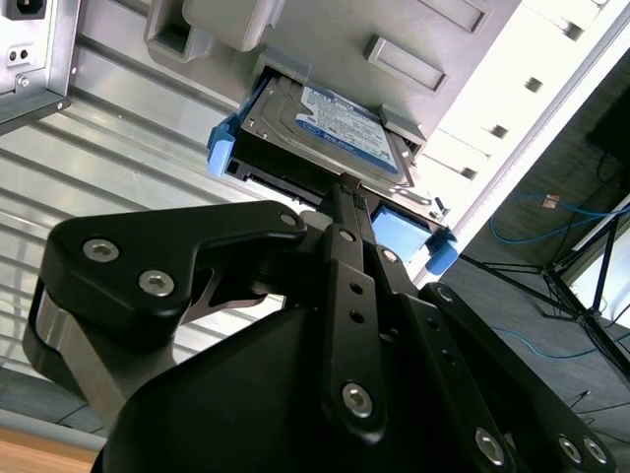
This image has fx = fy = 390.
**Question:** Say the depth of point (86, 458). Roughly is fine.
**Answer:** 81 cm

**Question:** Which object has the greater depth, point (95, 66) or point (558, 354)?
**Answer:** point (558, 354)

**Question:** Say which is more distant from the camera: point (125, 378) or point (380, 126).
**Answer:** point (380, 126)

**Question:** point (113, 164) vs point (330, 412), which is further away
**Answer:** point (113, 164)

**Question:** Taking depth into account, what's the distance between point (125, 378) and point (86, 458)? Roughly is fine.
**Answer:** 97 cm

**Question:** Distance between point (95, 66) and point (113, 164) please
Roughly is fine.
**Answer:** 8 cm

